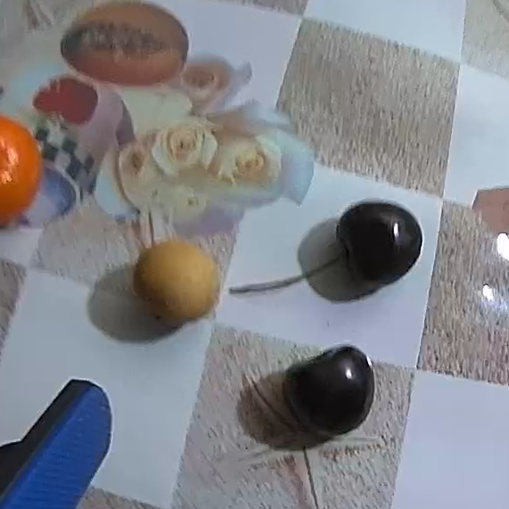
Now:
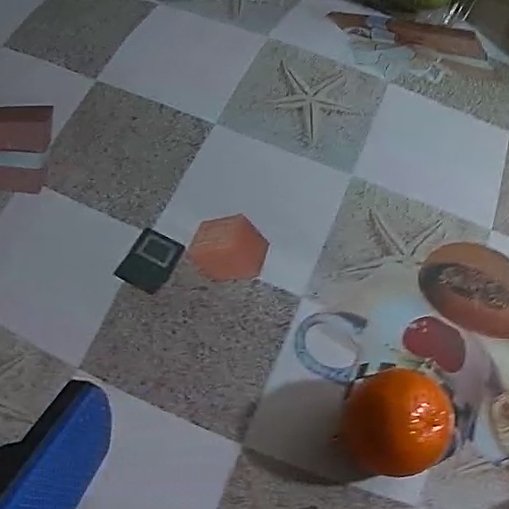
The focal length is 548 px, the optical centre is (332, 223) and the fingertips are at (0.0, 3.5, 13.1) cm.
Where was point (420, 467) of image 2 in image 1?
[7, 216]
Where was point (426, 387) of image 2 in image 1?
[6, 128]
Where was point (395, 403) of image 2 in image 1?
out of view
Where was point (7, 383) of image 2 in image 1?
out of view
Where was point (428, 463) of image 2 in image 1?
[17, 213]
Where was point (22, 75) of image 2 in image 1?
out of view
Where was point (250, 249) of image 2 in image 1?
out of view
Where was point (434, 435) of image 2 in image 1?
[7, 177]
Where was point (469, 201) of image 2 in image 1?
out of view
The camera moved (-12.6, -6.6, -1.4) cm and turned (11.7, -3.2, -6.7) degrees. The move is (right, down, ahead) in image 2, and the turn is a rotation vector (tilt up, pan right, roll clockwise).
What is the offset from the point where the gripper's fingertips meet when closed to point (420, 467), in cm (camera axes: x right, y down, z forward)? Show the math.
In image 1: (7, 216)
Lens distortion: too large to triangulate
Depth ≈ 16.4 cm
Right of the camera ≈ 2.9 cm
Down from the camera ≈ 7.9 cm
Offset = (right, down, depth) - fingertips = (2.9, 7.9, 16.4) - (0.0, 3.5, 13.1) = (2.9, 4.4, 3.3) cm
Between the fingers? no
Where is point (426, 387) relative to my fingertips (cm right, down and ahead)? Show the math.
In image 1: (6, 128)
Lens distortion: too large to triangulate
Depth ≈ 17.2 cm
Right of the camera ≈ 3.1 cm
Down from the camera ≈ 5.4 cm
Offset = (right, down, depth) - fingertips = (3.1, 5.4, 17.2) - (0.0, 3.5, 13.1) = (3.1, 1.9, 4.1) cm
Between the fingers? no
